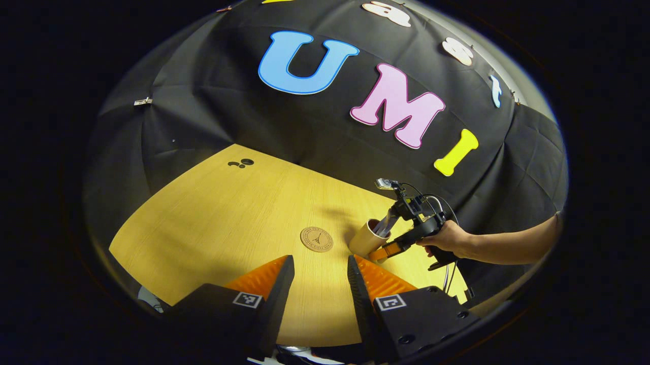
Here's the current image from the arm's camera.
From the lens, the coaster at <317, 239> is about 39.8 centimeters away.
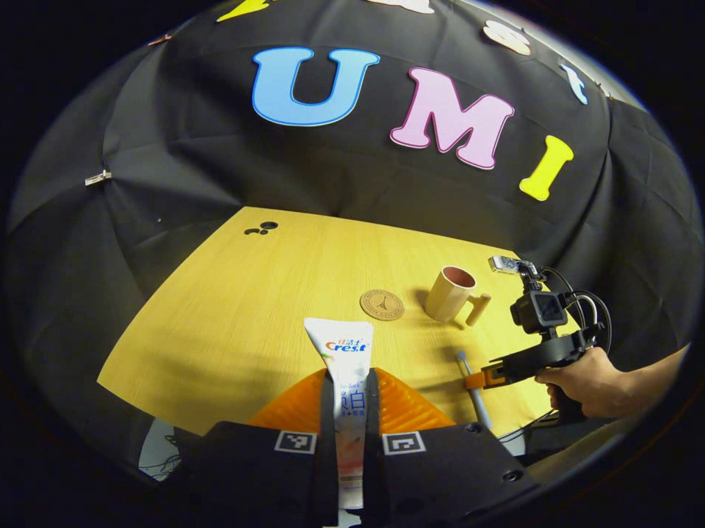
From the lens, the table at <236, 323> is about 33.8 centimeters away.
